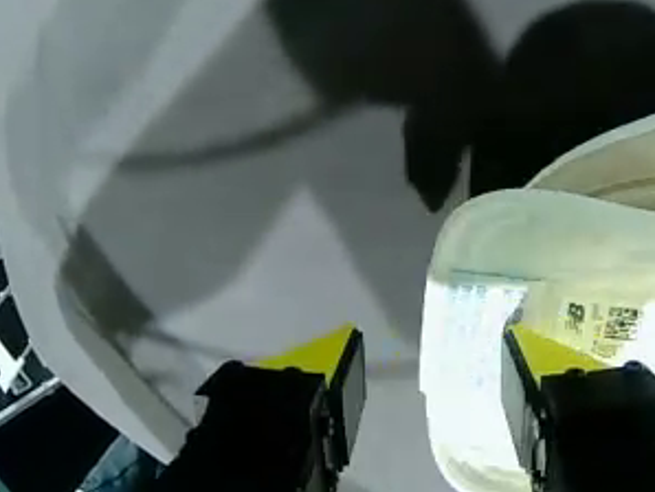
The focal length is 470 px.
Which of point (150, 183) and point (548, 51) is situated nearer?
point (548, 51)

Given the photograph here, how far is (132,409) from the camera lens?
17.82 inches

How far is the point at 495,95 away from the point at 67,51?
1.027 feet

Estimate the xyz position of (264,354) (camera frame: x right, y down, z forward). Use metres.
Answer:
(-0.041, 0.067, 0.283)

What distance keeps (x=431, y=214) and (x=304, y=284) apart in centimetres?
8.3

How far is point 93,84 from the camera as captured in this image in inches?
11.20

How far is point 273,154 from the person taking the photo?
219mm

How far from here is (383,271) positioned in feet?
0.698

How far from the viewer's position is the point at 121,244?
32.8cm

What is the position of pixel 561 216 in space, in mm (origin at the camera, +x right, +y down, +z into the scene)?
(59, -6, 107)

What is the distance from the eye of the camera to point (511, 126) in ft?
0.517

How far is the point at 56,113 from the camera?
32.8 centimetres

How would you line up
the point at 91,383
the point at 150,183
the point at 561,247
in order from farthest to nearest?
the point at 91,383 → the point at 150,183 → the point at 561,247

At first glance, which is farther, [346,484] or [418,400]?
[346,484]

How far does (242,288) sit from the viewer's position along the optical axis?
0.268 m

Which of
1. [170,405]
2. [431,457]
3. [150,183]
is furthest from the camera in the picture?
[170,405]

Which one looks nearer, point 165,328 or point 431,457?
point 431,457

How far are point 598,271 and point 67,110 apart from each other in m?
0.365

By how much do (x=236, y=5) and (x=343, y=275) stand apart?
0.139 metres

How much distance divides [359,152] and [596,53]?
10.5 centimetres

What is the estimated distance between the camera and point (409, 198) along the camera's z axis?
19.1 cm

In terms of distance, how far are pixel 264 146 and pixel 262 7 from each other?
6.5cm

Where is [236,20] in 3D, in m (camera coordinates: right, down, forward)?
(-0.049, -0.104, 0.203)
